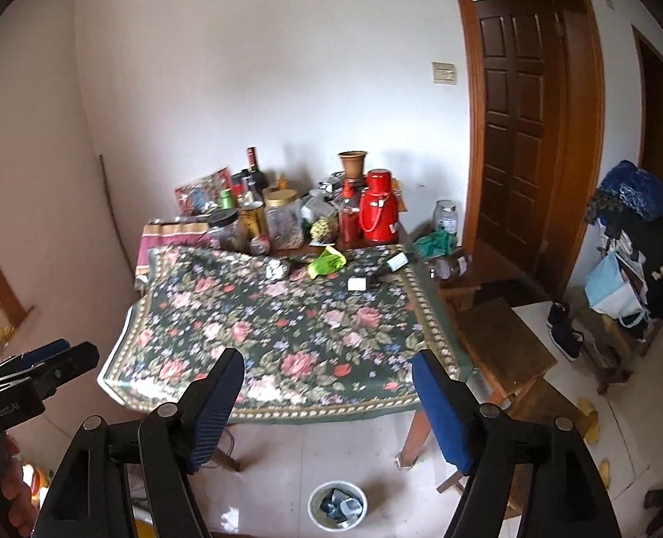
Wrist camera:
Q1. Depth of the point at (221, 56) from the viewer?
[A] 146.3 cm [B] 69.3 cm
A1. [B] 69.3 cm

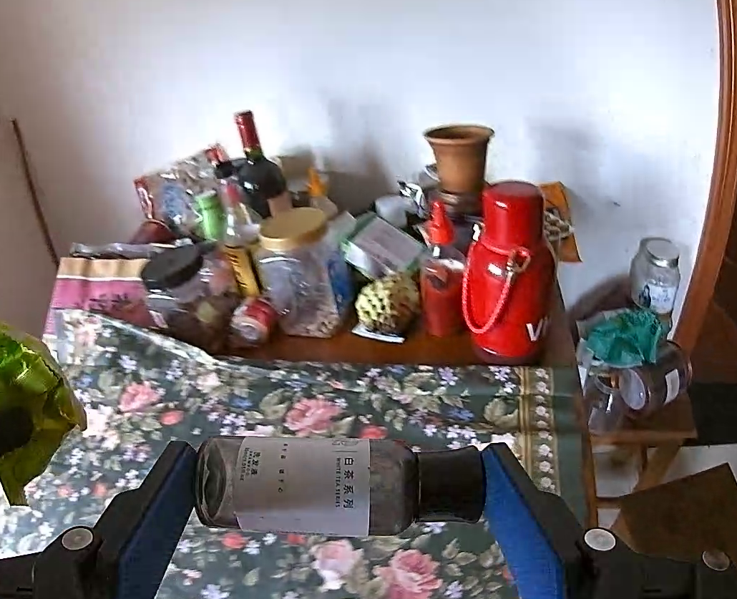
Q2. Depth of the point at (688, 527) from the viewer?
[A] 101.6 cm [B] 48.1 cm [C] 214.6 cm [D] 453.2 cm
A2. [B] 48.1 cm

